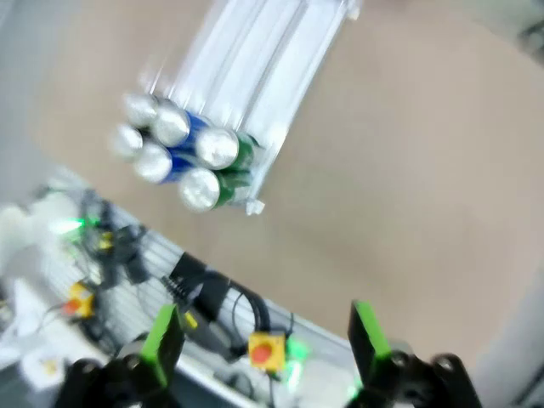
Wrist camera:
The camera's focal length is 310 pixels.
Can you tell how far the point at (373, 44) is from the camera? 16.2 inches
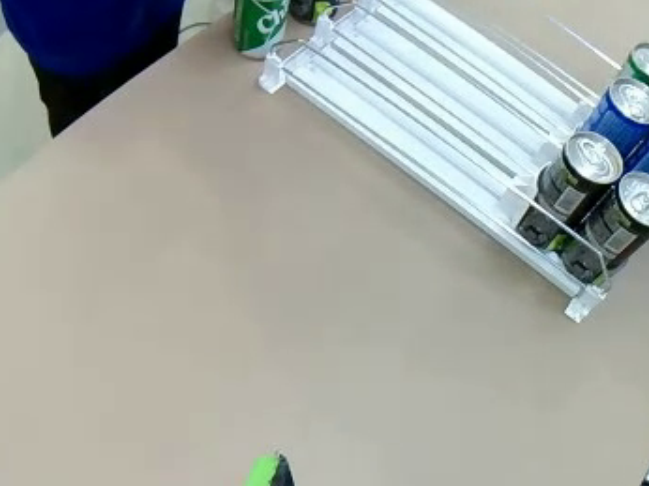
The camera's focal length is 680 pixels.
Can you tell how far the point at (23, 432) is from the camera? 18.3 inches
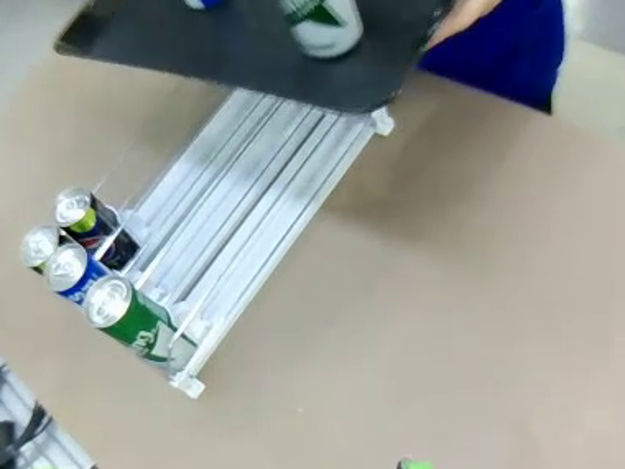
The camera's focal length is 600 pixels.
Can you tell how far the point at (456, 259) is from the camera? 22.9 inches
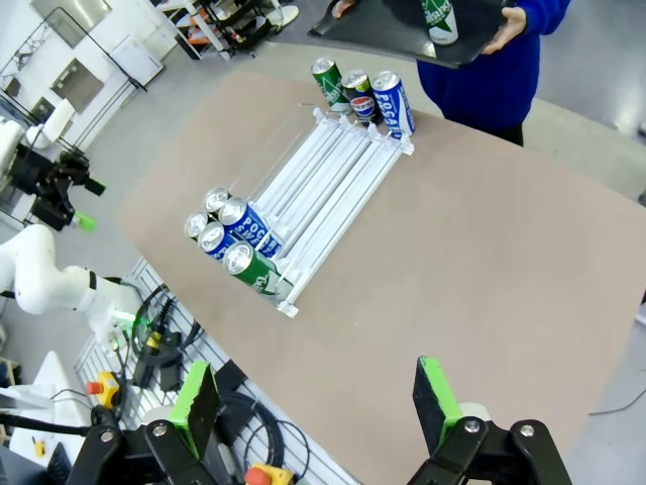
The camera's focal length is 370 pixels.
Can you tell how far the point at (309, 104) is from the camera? 32.0 inches
